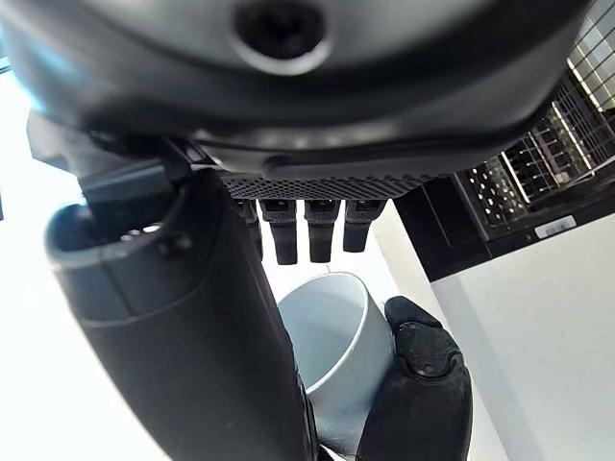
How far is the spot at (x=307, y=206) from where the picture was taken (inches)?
Looks like 6.1 in.
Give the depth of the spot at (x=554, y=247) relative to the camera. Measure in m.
Close to 0.377 m.
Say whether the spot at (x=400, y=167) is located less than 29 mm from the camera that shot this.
No
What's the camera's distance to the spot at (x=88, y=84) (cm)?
4.2 cm from the camera.
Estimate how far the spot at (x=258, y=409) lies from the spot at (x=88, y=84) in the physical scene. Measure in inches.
I get 2.9 in.
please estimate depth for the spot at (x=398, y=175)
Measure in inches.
Somewhere near 2.7 in.
